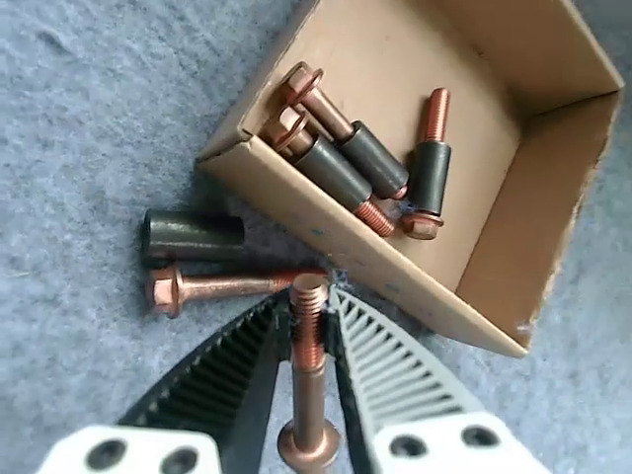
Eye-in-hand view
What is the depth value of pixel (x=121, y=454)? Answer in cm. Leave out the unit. 7.3
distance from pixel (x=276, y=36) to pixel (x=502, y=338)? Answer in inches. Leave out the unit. 6.0
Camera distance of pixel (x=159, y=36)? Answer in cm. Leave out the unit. 16.5
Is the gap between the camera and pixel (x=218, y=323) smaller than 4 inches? nope
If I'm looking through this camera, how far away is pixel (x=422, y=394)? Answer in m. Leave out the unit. 0.088
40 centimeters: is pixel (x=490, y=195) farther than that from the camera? nope
